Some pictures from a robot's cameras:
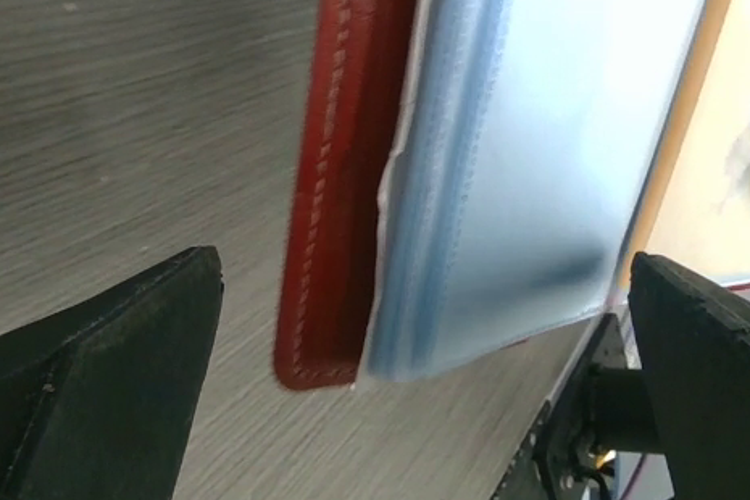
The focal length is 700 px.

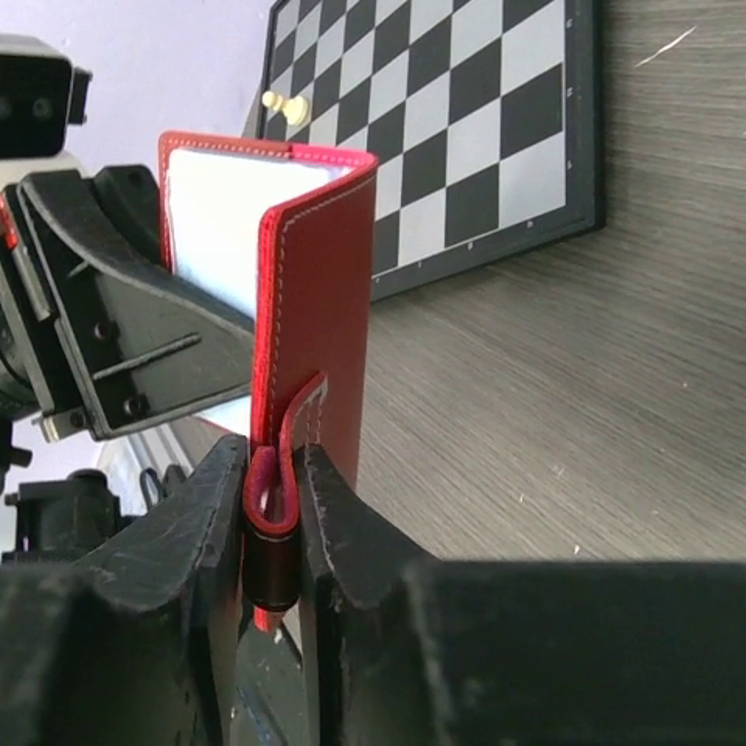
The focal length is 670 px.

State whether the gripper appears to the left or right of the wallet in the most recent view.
right

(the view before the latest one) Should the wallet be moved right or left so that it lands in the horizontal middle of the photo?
left

